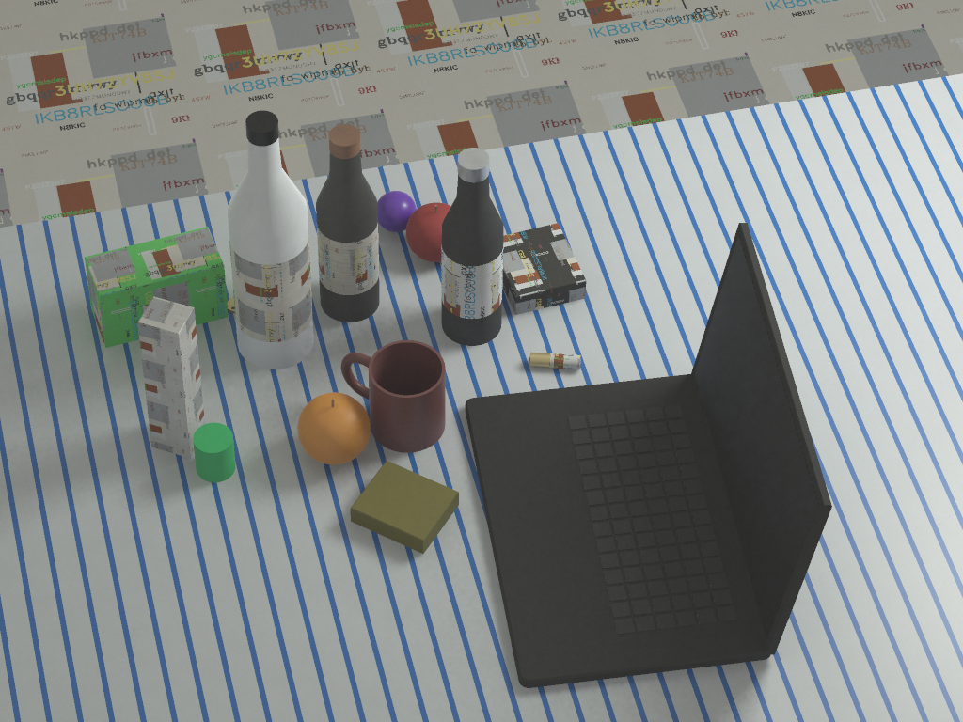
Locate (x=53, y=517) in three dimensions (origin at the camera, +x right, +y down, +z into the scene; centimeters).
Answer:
(-40.5, 14.8, 276.0)

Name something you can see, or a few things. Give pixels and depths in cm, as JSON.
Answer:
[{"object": "bottle", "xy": [270, 255], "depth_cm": 276.6}]

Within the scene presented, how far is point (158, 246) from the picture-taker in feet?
9.485

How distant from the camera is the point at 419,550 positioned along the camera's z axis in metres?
2.734

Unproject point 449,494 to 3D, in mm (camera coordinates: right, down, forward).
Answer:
(-30, 126, 2756)

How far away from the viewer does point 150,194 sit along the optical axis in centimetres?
399.7

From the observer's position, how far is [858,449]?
2826 millimetres

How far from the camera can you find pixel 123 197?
399.2 centimetres

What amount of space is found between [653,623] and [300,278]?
48.1 cm

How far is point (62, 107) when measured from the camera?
4109 millimetres

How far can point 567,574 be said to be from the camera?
270.6 cm

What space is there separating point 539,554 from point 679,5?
1713 mm

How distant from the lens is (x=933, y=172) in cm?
308.2

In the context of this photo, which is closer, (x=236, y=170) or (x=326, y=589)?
(x=326, y=589)

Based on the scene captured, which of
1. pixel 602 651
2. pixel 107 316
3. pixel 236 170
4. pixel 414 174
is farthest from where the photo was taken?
pixel 236 170

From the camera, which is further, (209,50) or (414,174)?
(209,50)

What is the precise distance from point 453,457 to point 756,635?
1.158 feet

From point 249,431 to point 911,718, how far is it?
2.278 ft
